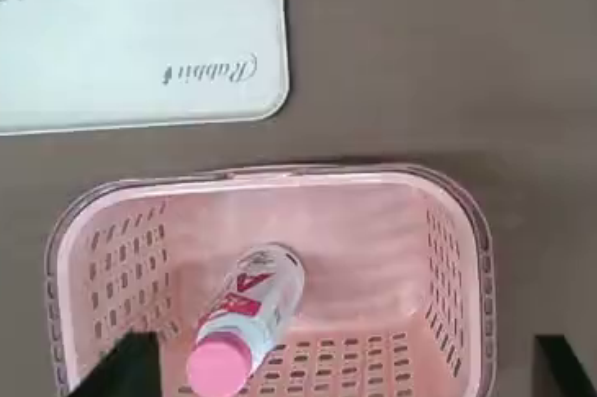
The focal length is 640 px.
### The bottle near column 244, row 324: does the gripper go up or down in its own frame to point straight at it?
Down.

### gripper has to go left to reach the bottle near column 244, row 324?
Yes.

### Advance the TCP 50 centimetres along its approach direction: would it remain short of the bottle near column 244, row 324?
No.

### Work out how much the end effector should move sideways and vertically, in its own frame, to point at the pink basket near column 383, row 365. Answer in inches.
0.1 inches to the right, 7.4 inches down.

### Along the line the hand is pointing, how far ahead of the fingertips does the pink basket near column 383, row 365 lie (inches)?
About 14.0 inches.

